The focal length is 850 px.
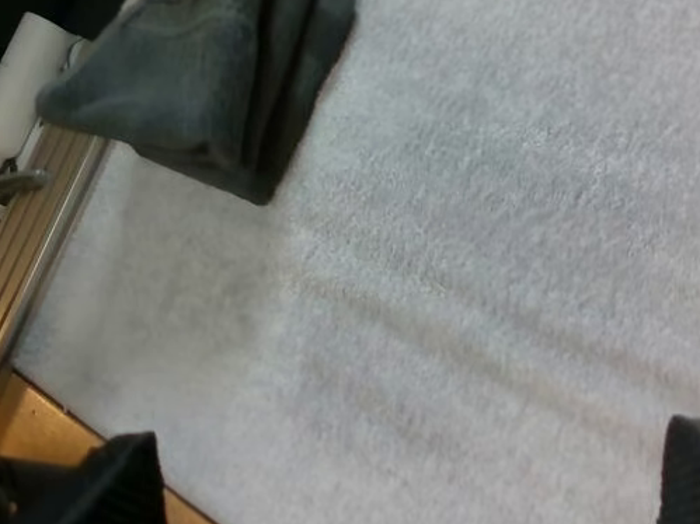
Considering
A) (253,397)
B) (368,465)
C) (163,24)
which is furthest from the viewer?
(163,24)

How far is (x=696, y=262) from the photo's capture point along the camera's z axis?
0.38 m

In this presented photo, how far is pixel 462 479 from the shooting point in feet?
1.36

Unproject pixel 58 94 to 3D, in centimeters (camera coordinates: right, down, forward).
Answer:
(-19.4, -11.1, 58.0)

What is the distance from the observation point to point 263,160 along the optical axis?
54.0cm

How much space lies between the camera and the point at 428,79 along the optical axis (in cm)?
51.2

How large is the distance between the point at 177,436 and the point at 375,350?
0.494 feet

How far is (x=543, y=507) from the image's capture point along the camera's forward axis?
387mm

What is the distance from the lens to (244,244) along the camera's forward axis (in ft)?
1.83

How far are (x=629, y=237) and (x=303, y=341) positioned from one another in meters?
0.20

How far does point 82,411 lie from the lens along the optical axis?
593 millimetres

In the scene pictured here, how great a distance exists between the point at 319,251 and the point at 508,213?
0.408 feet

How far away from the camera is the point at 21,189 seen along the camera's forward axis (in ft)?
2.27

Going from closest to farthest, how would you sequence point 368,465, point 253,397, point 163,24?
point 368,465 → point 253,397 → point 163,24

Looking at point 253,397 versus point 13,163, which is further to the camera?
point 13,163

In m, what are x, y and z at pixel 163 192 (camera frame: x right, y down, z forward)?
(-0.134, -0.050, 0.620)

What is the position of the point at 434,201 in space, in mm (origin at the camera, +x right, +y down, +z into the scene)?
(47, -34, 480)

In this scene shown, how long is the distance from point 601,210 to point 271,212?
0.22m

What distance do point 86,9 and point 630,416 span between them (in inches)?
42.85

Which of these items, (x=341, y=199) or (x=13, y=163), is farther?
(x=13, y=163)

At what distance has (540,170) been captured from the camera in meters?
0.45

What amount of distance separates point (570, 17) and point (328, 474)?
11.03 inches

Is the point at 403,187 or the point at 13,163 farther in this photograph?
the point at 13,163
